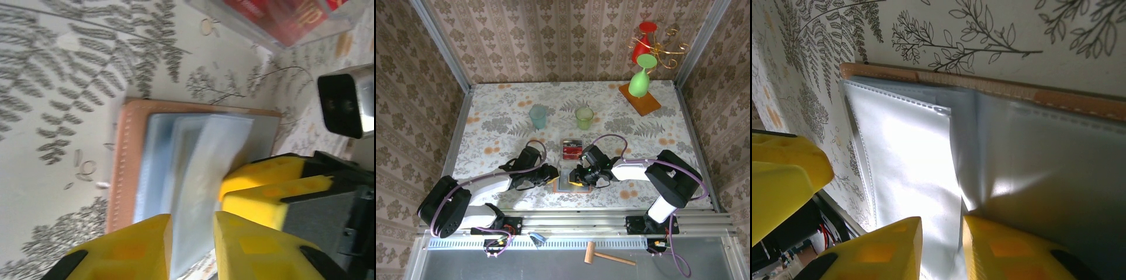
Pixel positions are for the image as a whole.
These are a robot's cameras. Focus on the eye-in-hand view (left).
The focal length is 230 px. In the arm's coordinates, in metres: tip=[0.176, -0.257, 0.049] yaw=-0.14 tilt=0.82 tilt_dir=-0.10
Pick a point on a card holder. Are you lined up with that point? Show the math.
Card holder: at (125, 169)
Where the gripper would land, going straight down: (145, 190)
Error right in the image ≈ -0.007 m
Error up in the image ≈ 0.016 m
Image right, in the arm's axes = (cos(yaw), sin(yaw)) = (cos(-0.14), sin(-0.14)) = (0.990, -0.140)
Image up, in the arm's axes = (-sin(yaw), cos(yaw)) = (0.140, 0.990)
Move = error right × image right + error up × image up = -0.007 × (0.990, -0.140) + 0.016 × (0.140, 0.990) = (-0.005, 0.017) m
Target = tip + move = (0.176, -0.257) + (-0.005, 0.017) = (0.171, -0.240) m
Distance to move = √((-0.005)² + 0.017²) = 0.018 m
Lined up (within 0.02 m)? 0.018 < 0.02, so yes
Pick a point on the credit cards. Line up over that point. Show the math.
Credit cards: at (274, 14)
Where the gripper would land, going straight down: (145, 190)
Error right in the image ≈ 0.084 m
Error up in the image ≈ 0.082 m
Image right, in the arm's axes = (cos(yaw), sin(yaw)) = (cos(-0.14), sin(-0.14)) = (0.990, -0.140)
Image up, in the arm's axes = (-sin(yaw), cos(yaw)) = (0.140, 0.990)
Move = error right × image right + error up × image up = 0.084 × (0.990, -0.140) + 0.082 × (0.140, 0.990) = (0.095, 0.069) m
Target = tip + move = (0.176, -0.257) + (0.095, 0.069) = (0.271, -0.188) m
Distance to move = √(0.095² + 0.069²) = 0.117 m
Already lined up (within 0.02 m)? 0.117 ≥ 0.02, so no
